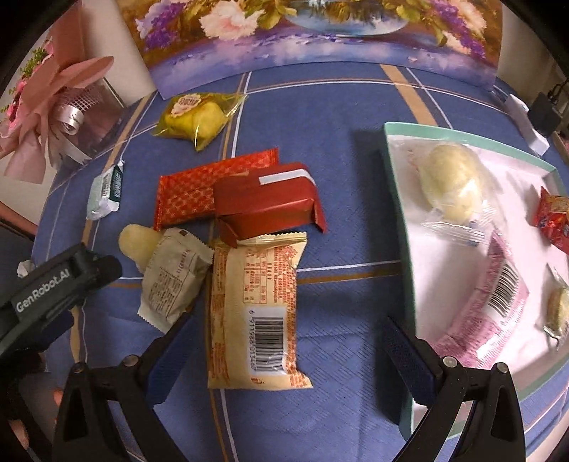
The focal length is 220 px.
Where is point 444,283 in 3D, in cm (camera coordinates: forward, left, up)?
(12.6, -11.2, -2.4)

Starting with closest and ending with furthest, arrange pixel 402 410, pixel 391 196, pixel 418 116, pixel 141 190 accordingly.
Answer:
pixel 402 410 < pixel 391 196 < pixel 418 116 < pixel 141 190

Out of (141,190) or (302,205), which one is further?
(141,190)

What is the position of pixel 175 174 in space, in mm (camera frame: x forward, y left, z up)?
(182, 109, 73)

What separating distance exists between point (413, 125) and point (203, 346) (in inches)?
9.42

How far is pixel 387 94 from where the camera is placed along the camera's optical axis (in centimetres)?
18.8

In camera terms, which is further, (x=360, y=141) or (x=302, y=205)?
(x=360, y=141)

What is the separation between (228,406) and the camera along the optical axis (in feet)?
0.416

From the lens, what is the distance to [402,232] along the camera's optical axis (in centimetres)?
12.4

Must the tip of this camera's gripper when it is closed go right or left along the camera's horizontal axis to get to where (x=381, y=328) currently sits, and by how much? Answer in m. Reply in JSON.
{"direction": "right", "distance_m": 0.060}

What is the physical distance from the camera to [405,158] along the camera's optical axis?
0.491 feet

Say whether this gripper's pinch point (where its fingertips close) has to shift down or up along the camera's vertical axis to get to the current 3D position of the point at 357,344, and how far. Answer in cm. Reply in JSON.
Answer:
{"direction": "down", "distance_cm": 2.5}

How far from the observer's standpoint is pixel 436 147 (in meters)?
0.117

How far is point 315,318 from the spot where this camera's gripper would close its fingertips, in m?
0.021

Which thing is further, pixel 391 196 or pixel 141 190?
pixel 141 190

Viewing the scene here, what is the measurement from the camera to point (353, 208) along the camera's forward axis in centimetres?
15.5

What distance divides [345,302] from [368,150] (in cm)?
13.0

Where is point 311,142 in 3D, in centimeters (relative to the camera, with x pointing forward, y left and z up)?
(17.9, -2.2, 9.7)

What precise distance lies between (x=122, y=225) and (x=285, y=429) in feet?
0.831

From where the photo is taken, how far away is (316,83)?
0.687ft

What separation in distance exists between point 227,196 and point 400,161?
138 mm

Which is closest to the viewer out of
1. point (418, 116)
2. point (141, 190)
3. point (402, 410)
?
point (402, 410)

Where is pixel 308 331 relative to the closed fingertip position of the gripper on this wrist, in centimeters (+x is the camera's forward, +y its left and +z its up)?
(0.7, -1.2, -1.7)

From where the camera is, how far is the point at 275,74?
0.753ft

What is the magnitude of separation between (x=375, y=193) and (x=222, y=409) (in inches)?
7.98

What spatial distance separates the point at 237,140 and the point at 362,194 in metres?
0.132

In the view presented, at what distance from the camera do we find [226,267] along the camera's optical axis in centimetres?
12.4
